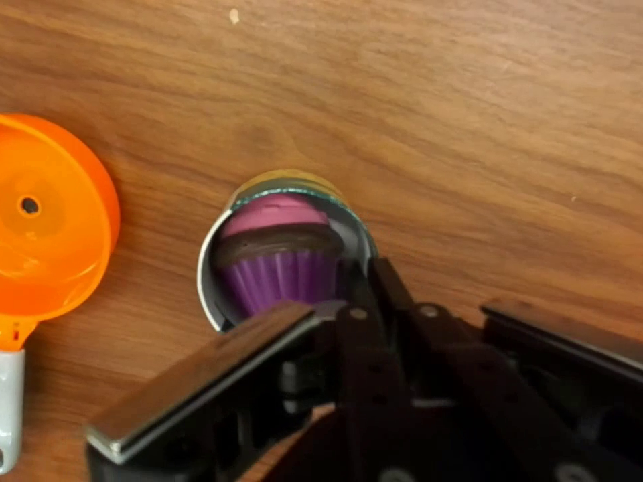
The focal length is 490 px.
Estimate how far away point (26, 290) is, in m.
0.221
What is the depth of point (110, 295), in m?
0.241
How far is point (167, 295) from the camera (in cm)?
24.0
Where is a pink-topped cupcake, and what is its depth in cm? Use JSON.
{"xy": [279, 246], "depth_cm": 17.2}
